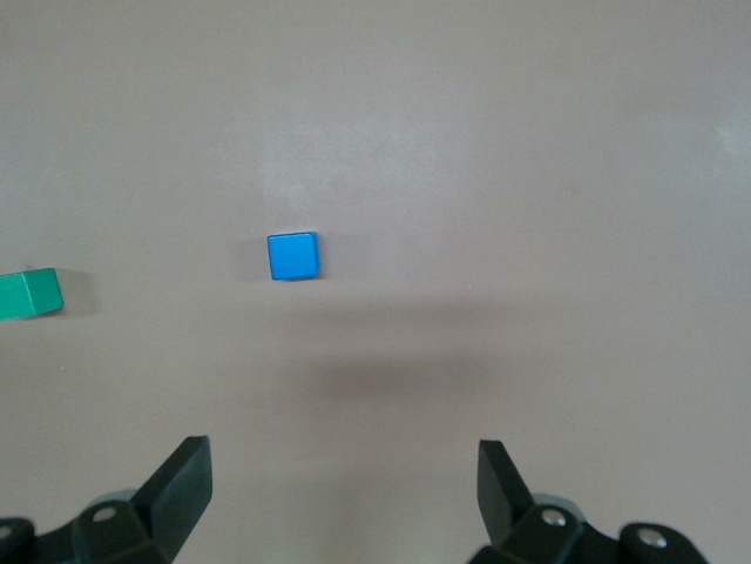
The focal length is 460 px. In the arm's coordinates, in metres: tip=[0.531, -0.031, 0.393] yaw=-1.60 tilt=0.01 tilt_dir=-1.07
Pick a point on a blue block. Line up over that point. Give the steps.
Blue block: pixel (293, 252)
Going straight down, the gripper lands at: (363, 296)
Offset right in the image ≈ -0.077 m
Offset up in the image ≈ 0.058 m
Image right, in the arm's axes = (cos(yaw), sin(yaw)) = (cos(-1.60), sin(-1.60)) = (-0.029, -1.000)
Image up, in the arm's axes = (-sin(yaw), cos(yaw)) = (1.000, -0.029)
Move = offset right × image right + offset up × image up = -0.077 × (-0.029, -1.000) + 0.058 × (1.000, -0.029) = (0.060, 0.075) m
Goal = tip + move = (0.531, -0.031) + (0.060, 0.075) = (0.591, 0.044) m
Distance to move = √(0.060² + 0.075²) = 0.096 m
Already lined up (within 0.02 m)? 0.096 ≥ 0.02, so no
